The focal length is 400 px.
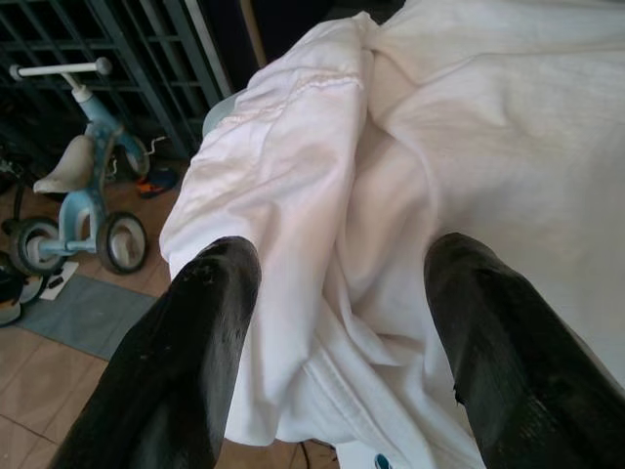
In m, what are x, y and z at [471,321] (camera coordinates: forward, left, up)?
(0.077, -0.030, -0.018)

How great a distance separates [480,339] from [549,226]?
1.84 inches

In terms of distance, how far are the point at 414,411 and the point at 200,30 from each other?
1.246 meters

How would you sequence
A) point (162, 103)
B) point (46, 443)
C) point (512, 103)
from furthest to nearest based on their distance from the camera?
point (162, 103), point (46, 443), point (512, 103)

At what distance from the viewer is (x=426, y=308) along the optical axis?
118 millimetres

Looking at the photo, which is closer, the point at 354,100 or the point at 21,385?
the point at 354,100

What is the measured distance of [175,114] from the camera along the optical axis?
49.49 inches

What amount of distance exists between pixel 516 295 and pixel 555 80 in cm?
7.2

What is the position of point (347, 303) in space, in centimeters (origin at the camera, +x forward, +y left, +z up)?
(11.9, -0.9, -2.1)

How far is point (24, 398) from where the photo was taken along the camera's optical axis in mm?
946

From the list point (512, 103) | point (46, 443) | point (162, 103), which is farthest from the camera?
point (162, 103)

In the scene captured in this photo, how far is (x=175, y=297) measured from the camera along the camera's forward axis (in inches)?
2.83

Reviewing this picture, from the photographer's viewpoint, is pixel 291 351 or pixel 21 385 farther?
pixel 21 385

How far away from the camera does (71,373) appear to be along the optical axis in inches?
37.77

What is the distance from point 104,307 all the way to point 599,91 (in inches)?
46.34

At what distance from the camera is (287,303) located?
11.6 centimetres

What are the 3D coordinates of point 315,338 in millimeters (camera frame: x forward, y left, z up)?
(123, 1, -33)

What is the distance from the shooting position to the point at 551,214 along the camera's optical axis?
10.1 cm

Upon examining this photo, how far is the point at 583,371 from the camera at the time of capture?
0.193ft

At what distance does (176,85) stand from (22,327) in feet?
2.634

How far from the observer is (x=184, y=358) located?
6.1 centimetres

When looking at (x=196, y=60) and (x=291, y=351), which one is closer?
(x=291, y=351)

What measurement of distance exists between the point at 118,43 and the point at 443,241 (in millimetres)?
1242
